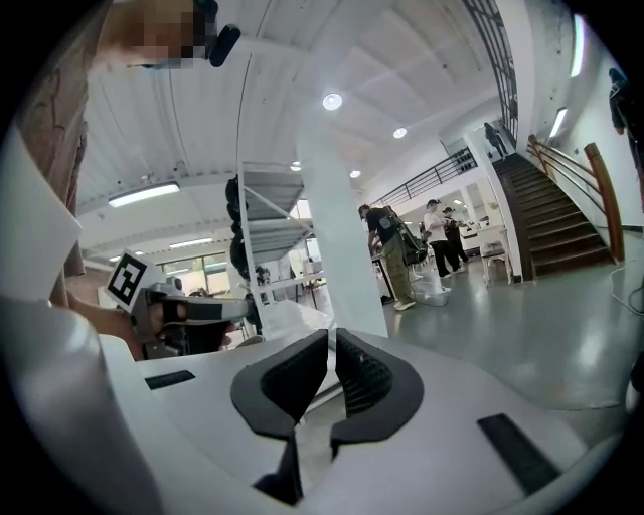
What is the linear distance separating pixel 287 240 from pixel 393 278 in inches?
52.61

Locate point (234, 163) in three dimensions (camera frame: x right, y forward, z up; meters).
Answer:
(-1.365, 1.818, 1.366)

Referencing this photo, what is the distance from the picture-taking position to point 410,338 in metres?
1.094

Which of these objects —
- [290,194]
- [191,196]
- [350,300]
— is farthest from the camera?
[191,196]

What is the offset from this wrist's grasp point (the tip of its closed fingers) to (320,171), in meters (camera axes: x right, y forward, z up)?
(-0.041, 0.787, 0.596)

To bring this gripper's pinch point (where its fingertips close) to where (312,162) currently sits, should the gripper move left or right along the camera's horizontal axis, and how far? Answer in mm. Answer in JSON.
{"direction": "left", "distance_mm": 96}

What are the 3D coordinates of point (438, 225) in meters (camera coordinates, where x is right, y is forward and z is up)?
(2.159, 2.566, 0.600)

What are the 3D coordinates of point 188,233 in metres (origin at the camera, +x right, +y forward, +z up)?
(-3.569, 3.064, 0.578)

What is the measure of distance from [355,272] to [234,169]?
7.833 feet

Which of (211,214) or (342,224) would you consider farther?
(211,214)

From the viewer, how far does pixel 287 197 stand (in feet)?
4.753

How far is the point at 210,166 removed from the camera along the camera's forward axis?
1.690 metres

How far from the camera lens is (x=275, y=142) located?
5.518ft

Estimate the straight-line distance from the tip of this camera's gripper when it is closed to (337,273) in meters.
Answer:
0.749

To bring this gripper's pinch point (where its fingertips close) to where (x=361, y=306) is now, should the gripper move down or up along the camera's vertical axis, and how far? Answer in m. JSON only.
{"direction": "down", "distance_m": 0.241}

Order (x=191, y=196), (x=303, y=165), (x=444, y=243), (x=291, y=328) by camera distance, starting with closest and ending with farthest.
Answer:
(x=303, y=165) → (x=291, y=328) → (x=191, y=196) → (x=444, y=243)

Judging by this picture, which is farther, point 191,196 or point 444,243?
point 444,243

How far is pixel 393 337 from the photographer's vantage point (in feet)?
3.909

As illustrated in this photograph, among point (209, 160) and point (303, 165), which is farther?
point (209, 160)

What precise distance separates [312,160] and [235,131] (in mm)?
1360

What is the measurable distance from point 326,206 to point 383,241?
3.605ft

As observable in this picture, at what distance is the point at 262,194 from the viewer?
49.24 inches

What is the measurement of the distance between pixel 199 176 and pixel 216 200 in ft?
2.808

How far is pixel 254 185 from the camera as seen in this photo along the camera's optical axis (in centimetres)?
108.4

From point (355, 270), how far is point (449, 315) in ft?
3.909

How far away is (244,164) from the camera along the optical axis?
0.877m

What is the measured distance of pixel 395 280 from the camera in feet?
5.821
